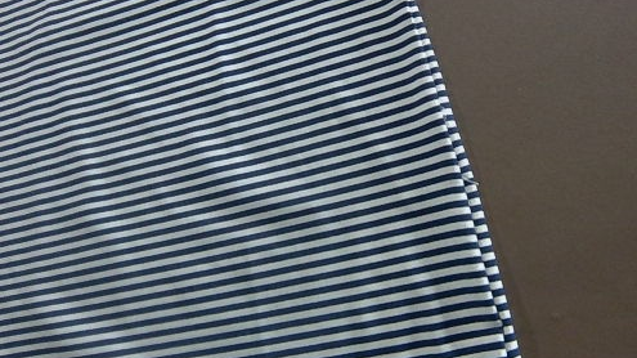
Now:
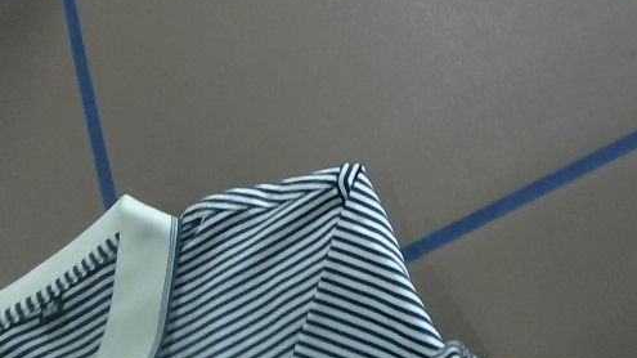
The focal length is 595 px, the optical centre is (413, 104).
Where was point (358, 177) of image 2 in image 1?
out of view
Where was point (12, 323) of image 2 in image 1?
out of view
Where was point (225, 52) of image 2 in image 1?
out of view
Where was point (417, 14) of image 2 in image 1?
out of view
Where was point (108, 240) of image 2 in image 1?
out of view
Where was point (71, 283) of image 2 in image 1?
out of view
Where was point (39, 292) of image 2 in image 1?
out of view
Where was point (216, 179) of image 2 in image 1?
out of view
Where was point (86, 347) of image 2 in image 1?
out of view
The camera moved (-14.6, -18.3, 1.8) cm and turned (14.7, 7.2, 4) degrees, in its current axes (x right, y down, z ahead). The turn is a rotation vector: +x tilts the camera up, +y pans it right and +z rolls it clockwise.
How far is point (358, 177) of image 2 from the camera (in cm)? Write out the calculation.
In image 1: out of view, so can't triangulate
Depth ≈ 37.2 cm
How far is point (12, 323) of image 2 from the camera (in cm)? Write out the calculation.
In image 1: out of view, so can't triangulate
Depth ≈ 37.4 cm
